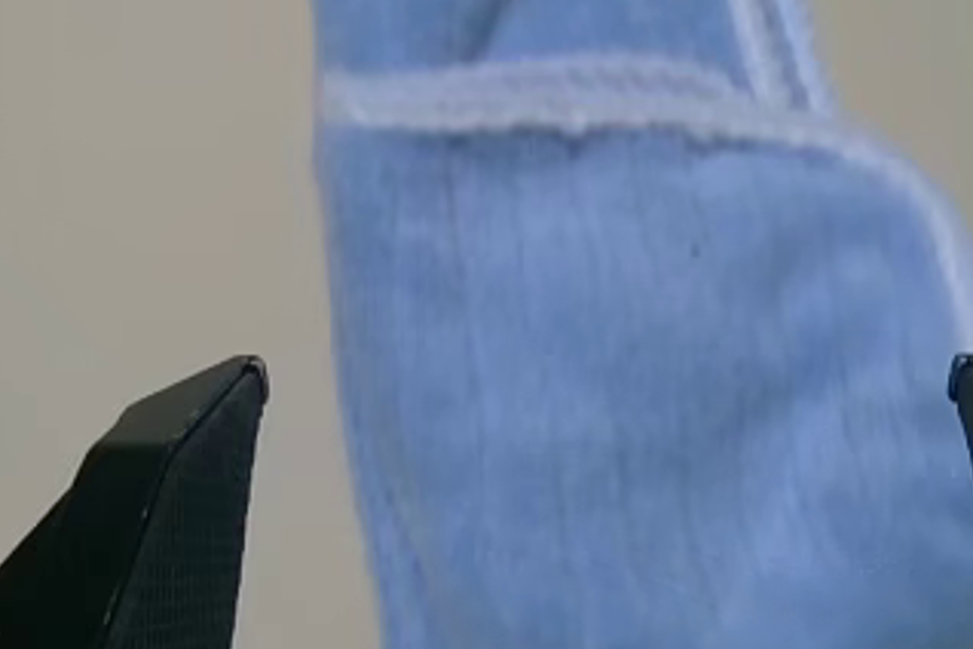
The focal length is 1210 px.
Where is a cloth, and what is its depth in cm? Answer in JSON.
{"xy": [659, 313], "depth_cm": 23.8}
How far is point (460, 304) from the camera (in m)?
0.239
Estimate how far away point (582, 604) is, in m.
0.224
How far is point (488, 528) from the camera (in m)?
0.228
